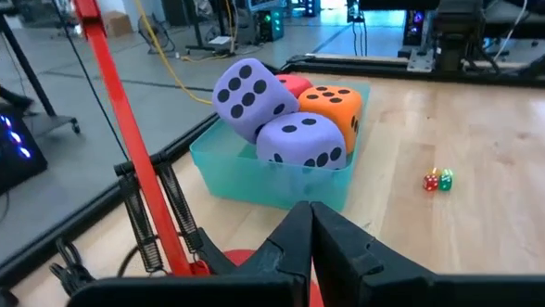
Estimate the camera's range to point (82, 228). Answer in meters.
0.338 meters
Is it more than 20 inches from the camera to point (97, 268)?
no
